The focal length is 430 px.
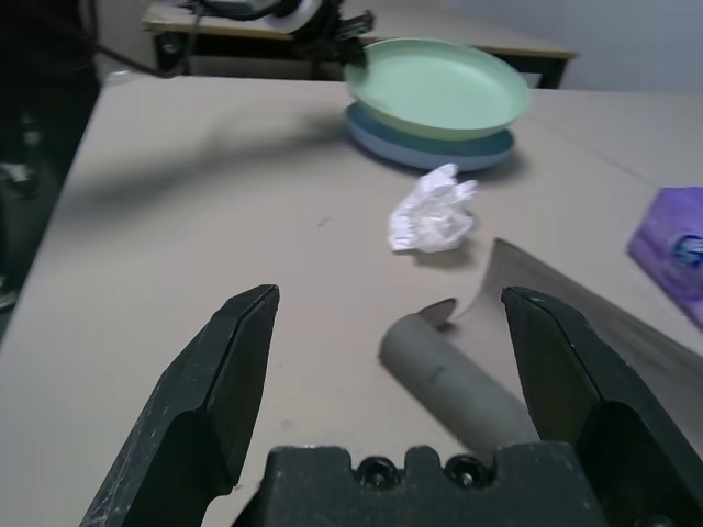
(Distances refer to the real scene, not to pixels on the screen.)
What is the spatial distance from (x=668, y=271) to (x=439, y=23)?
4.391 feet

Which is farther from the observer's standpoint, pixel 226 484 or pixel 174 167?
pixel 174 167

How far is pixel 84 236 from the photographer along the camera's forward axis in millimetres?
273

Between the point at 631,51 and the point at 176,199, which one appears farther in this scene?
the point at 631,51

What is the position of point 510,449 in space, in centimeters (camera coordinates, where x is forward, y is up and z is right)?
(6.2, -2.8, 2.4)

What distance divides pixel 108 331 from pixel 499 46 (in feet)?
4.144

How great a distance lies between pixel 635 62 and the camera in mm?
1437

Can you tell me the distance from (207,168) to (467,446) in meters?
0.300

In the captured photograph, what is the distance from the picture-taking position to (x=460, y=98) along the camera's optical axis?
0.477 m

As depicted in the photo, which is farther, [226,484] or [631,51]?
[631,51]

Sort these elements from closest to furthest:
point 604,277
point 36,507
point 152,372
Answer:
point 36,507, point 152,372, point 604,277

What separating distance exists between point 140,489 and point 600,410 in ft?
0.252

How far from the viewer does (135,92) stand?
0.506 meters

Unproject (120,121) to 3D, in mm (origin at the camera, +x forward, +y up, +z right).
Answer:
(432, 139, -227)

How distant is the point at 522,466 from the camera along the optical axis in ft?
0.195

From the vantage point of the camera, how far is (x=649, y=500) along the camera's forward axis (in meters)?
0.067

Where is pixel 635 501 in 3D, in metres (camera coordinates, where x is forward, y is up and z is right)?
(0.070, -0.040, 0.047)

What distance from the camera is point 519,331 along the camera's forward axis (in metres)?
0.112

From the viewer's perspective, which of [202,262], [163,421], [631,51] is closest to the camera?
[163,421]

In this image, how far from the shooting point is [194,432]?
0.250ft

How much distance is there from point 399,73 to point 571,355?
0.469 m

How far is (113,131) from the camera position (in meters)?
0.410

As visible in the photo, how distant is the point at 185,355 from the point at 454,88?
48.0 centimetres
